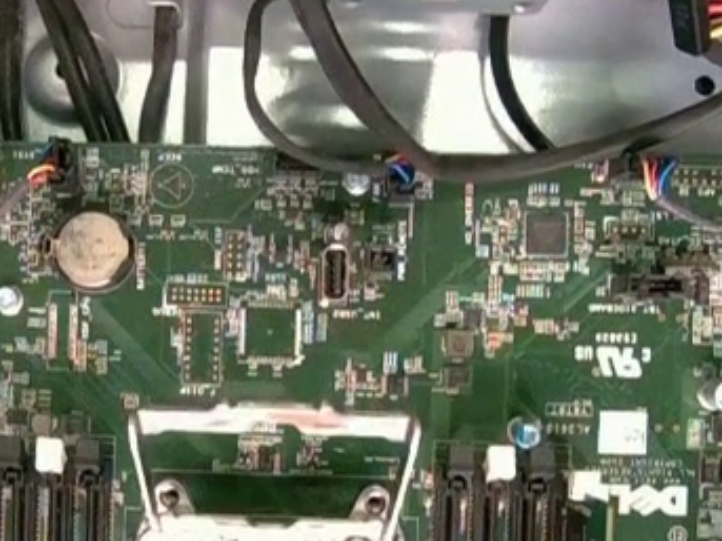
The picture puts the spot at column 386, row 278 at a depth of 23.0 cm.
Looking through the camera, the cpu cover seen at column 276, row 499 is about 22.2 cm away.
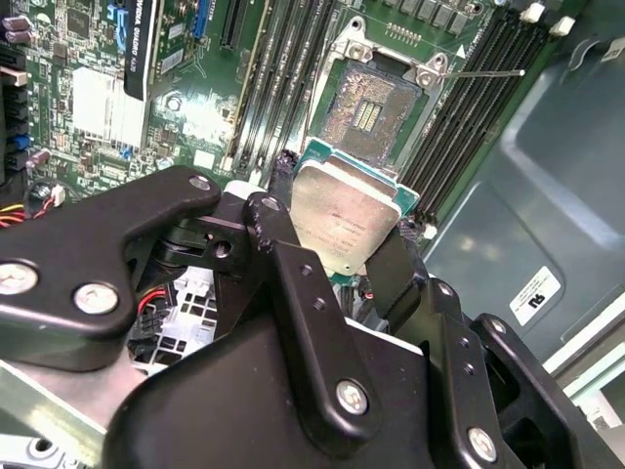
The picture puts the spot at column 473, row 439 at a depth of 6.8 cm.
Looking through the camera, the cpu seen at column 344, row 219 is about 14.3 cm away.
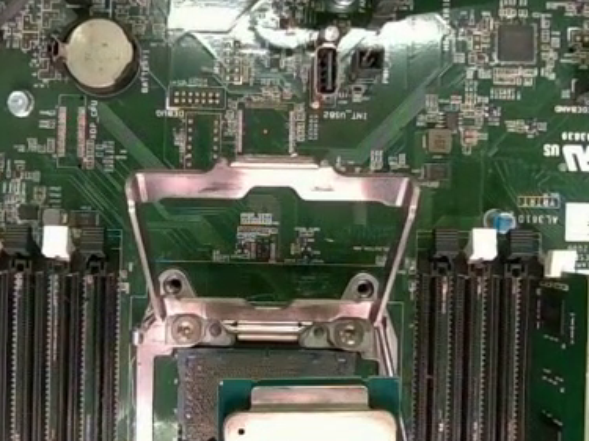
The picture puts the green module seen at column 556, row 389 at a depth of 16.7 cm.
Looking through the camera, the spot at column 566, row 104 is about 18.8 cm away.
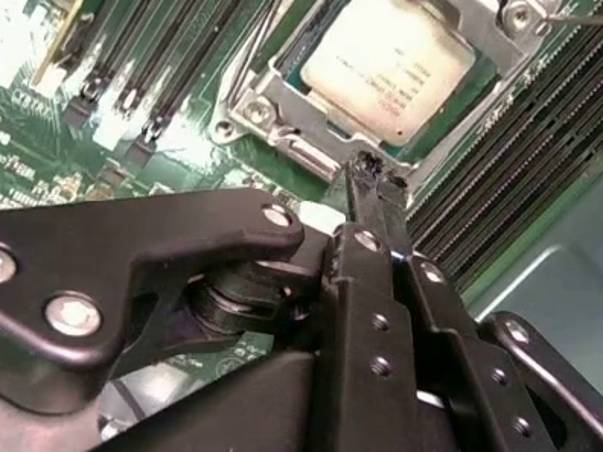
The picture puts the spot at column 398, row 404 at a depth of 7.8 cm.
Looking through the camera, the spot at column 486, row 154 is about 20.5 cm away.
